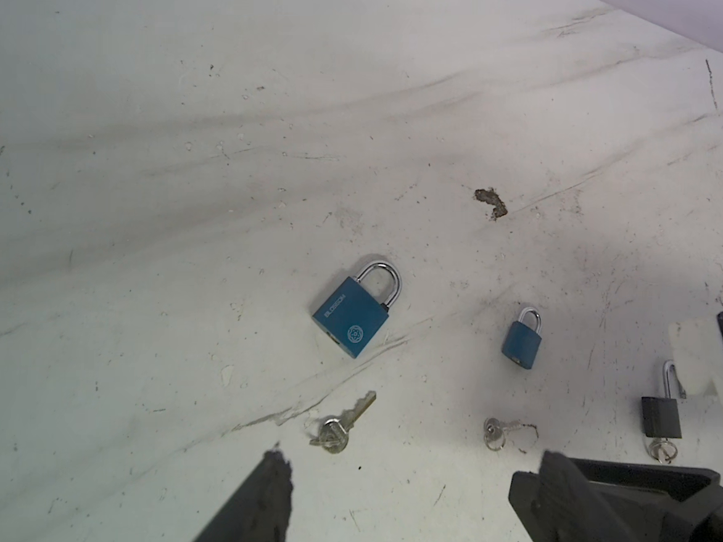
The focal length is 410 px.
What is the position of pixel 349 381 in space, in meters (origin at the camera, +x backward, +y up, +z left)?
(-0.278, -0.066, 0.006)

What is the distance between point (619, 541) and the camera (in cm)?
6.5

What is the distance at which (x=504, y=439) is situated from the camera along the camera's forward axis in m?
0.288

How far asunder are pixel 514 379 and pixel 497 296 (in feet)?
0.193

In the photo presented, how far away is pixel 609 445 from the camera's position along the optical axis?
0.996ft

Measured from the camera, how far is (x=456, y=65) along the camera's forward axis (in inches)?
14.20

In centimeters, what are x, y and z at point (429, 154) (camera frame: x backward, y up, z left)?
(-33.2, 9.0, -5.7)

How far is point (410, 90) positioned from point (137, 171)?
0.686ft

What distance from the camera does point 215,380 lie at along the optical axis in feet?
0.868

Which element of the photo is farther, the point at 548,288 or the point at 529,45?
the point at 529,45

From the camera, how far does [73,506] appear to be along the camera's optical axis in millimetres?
240

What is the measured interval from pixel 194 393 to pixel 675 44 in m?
0.605

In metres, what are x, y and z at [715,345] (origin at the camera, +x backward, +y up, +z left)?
(-0.155, -0.029, -0.146)

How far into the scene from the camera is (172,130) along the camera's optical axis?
0.969 feet

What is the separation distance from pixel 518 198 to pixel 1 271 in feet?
1.128

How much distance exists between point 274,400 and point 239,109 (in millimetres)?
189

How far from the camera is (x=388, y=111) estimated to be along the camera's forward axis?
334 millimetres

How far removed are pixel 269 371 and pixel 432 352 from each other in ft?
0.354

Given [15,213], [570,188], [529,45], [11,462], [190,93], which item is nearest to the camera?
[11,462]

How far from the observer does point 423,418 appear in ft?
0.925

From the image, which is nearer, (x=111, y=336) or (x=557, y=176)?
(x=111, y=336)

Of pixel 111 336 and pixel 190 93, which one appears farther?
pixel 190 93

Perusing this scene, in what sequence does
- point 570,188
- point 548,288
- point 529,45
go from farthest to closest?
1. point 529,45
2. point 570,188
3. point 548,288
